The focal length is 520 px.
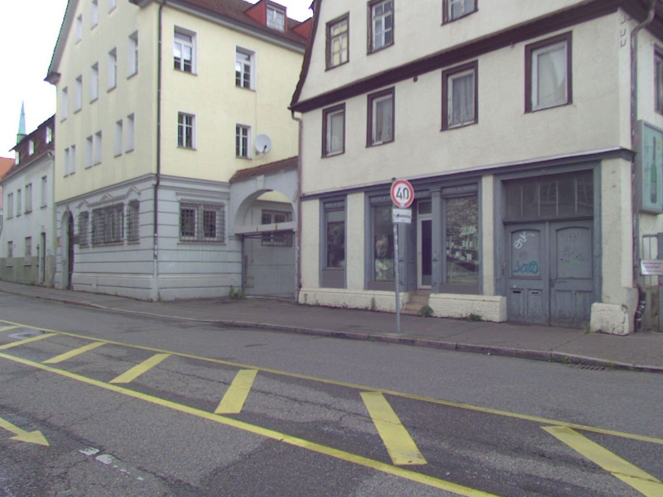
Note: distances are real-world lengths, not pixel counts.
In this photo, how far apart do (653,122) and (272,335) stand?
377 inches

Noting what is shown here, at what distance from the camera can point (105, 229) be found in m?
22.3

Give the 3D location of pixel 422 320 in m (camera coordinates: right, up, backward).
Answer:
(2.26, -1.75, -13.10)

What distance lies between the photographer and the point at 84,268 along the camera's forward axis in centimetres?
2401

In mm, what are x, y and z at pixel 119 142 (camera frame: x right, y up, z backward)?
(-8735, 4249, -21421)

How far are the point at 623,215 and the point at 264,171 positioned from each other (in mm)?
12345

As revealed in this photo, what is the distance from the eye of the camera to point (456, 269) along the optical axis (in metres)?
13.6

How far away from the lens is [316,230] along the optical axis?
56.1 feet

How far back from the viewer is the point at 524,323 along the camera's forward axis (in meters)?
12.1

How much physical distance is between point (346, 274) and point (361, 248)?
103cm

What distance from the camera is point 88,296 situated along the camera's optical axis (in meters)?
22.4

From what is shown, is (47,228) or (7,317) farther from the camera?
(47,228)

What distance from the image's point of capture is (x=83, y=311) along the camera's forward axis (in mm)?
17150

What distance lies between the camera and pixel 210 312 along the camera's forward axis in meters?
16.1

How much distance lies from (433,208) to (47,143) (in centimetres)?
2653

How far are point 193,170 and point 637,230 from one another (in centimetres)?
1494

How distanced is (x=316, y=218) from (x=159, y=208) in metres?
6.18

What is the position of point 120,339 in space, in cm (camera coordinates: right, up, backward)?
(-420, -176, -1031)

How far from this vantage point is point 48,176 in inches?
1125

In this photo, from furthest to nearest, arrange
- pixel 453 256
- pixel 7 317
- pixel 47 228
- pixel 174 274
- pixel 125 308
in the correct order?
pixel 47 228 → pixel 174 274 → pixel 125 308 → pixel 7 317 → pixel 453 256

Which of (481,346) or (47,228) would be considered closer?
(481,346)

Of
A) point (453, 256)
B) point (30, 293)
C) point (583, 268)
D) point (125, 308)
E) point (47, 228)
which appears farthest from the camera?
point (47, 228)

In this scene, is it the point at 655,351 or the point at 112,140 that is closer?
the point at 655,351
